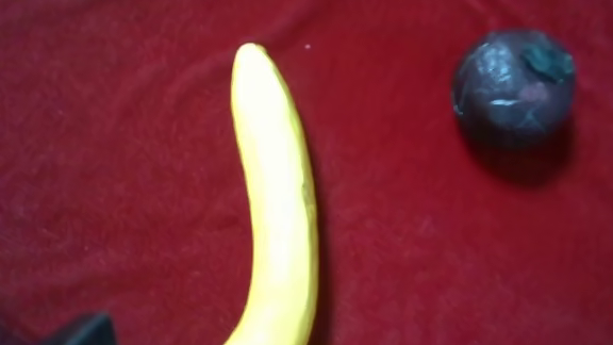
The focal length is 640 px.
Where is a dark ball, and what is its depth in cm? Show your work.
Pixel: (514, 81)
Endpoints: (453, 88), (574, 88)
Apparent span = 574 - 453 = 121 px
Actual span ≈ 5.5 cm
Distance = focal length × actual span / apparent span = 640 × 5.5 / 121 = 29.1 cm
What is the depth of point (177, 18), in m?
0.36
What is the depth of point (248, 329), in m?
0.30
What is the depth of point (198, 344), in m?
0.33
